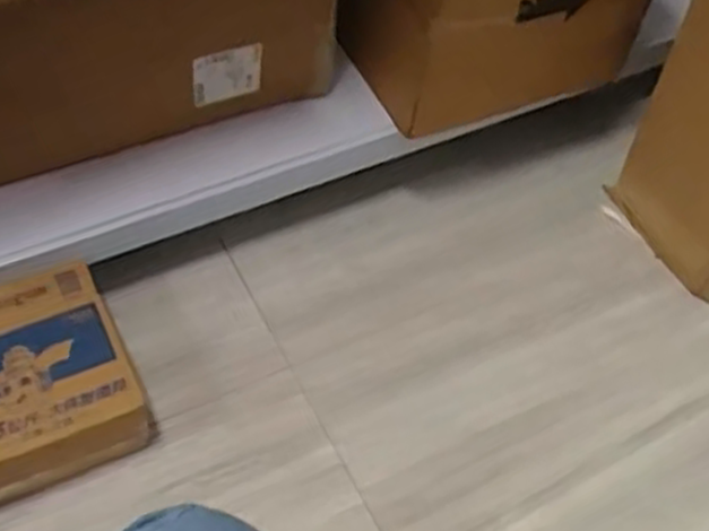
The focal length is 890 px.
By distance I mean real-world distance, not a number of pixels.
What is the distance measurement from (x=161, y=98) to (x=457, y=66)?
34.5cm

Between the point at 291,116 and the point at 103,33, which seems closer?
the point at 103,33

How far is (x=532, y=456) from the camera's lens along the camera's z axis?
1033 mm

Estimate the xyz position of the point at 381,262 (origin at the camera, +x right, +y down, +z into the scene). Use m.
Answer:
(0.035, -0.004, 1.170)

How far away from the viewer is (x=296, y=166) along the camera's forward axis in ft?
3.58

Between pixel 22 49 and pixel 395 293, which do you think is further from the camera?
pixel 395 293

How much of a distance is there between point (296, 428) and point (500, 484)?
0.24 metres

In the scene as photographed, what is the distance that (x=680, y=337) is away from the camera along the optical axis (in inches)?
45.46

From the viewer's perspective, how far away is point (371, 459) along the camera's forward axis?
1.02m

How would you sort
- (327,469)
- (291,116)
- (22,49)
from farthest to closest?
1. (291,116)
2. (327,469)
3. (22,49)

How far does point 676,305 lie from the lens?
118.1 centimetres

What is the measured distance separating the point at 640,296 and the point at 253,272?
0.51m

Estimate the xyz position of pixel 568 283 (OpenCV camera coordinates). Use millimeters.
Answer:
(285, 23, 1206)

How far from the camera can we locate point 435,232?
1211 millimetres

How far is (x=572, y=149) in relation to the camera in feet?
4.34

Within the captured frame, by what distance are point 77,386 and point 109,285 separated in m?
0.23

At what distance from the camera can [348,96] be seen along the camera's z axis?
1.15 m

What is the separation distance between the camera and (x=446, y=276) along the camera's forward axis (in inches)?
46.29

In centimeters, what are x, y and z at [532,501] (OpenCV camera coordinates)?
(19.6, 26.0, 99.7)

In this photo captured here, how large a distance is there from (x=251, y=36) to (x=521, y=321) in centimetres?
49.8

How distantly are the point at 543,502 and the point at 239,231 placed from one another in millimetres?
505

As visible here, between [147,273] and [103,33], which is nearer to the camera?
[103,33]

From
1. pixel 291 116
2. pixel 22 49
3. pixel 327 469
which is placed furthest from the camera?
pixel 291 116
